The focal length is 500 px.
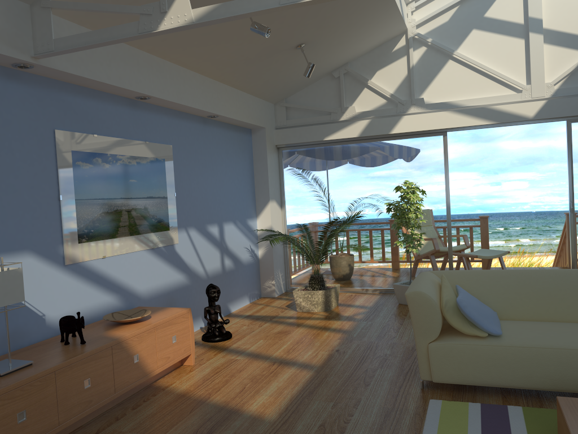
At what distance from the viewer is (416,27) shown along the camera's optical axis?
6.10 metres

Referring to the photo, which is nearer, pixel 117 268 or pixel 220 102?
pixel 117 268

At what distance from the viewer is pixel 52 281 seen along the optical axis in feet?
11.1

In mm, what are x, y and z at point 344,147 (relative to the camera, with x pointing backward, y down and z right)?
(-6522, -908, 724)

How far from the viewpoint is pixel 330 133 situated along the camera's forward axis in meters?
6.45

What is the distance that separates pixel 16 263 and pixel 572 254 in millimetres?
5481

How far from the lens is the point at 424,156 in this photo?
6.18m

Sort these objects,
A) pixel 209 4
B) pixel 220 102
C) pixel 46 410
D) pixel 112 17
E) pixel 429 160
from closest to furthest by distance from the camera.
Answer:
pixel 46 410
pixel 112 17
pixel 209 4
pixel 220 102
pixel 429 160

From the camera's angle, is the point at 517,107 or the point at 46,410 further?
the point at 517,107

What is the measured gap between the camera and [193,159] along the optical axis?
5.14 m

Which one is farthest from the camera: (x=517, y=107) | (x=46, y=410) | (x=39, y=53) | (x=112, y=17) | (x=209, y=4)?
(x=517, y=107)

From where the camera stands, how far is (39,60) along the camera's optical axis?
310 cm

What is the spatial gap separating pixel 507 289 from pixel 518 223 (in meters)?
9.09

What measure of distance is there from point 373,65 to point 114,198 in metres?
3.81

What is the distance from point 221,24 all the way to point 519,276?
308 cm

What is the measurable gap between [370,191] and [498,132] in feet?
22.7

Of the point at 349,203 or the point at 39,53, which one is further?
the point at 349,203

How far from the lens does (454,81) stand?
598cm

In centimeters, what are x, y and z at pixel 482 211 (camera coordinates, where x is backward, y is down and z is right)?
(-1208, -13, 467)

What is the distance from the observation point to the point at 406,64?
20.2 ft

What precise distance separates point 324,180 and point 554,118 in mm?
2778

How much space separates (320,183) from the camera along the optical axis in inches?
262

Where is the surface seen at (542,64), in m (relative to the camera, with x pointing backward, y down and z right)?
(-5.60, -1.71, 2.83)
